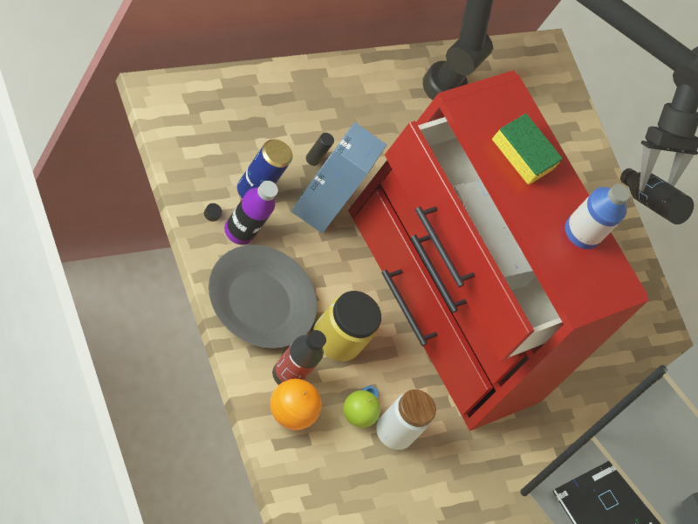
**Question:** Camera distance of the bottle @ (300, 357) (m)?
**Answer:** 3.74 metres

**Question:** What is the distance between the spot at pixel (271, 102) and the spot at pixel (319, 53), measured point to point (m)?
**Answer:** 0.15 metres

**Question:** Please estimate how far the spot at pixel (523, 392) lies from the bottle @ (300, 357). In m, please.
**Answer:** 0.38 metres

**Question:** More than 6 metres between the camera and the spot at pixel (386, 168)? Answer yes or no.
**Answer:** no

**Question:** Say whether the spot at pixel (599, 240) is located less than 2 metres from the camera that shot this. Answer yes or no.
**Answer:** no

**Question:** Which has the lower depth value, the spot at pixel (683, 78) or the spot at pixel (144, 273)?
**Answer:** the spot at pixel (683, 78)

